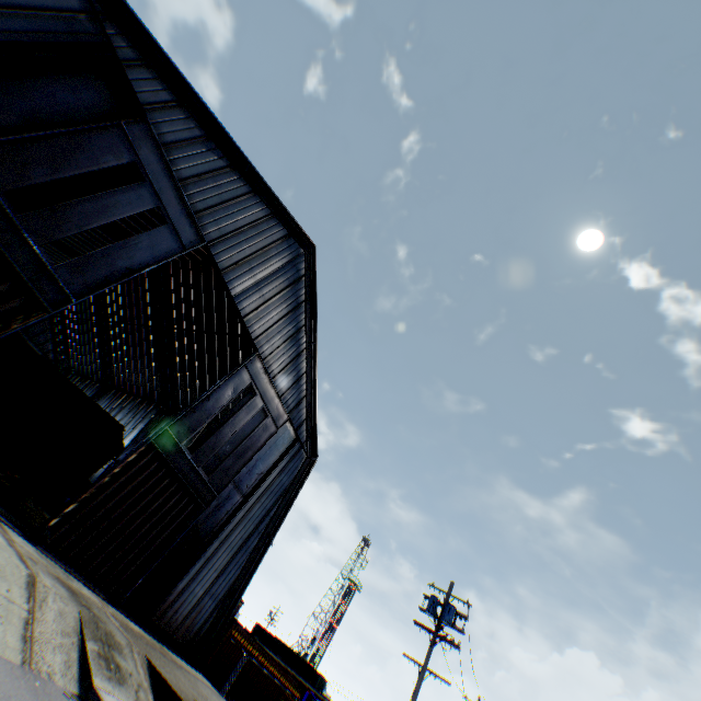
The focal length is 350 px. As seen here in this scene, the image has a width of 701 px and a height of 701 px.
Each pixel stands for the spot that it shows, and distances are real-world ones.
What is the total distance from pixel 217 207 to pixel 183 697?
1679 cm

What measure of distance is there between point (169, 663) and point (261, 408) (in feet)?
33.1

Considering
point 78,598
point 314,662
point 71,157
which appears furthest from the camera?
point 314,662

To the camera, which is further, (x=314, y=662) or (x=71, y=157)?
(x=314, y=662)

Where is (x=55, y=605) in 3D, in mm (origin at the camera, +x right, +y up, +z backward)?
(-6810, -5875, -8086)

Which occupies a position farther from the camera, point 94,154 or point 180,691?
point 94,154

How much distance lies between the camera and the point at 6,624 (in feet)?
21.4

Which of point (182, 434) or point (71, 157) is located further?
point (182, 434)

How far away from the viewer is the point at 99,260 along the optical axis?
11.9 meters

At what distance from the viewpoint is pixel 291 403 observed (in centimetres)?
2042

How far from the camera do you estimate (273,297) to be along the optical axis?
60.7 ft

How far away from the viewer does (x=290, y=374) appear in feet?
66.0

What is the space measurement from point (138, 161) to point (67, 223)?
3431 millimetres

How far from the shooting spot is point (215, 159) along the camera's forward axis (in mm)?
15141

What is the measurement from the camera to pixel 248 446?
1783cm

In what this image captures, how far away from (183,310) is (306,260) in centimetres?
1455

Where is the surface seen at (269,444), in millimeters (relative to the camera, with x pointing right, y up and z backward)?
(-4425, -5148, -19266)

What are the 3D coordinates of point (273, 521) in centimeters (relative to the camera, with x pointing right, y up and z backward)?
(-442, -981, -2006)

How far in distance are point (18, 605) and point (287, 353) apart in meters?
14.0

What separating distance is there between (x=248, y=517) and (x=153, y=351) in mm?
21325

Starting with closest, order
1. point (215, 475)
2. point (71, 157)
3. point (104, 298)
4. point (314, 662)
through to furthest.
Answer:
point (71, 157), point (215, 475), point (104, 298), point (314, 662)

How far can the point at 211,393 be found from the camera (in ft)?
52.0

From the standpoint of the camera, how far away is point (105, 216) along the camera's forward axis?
11914mm
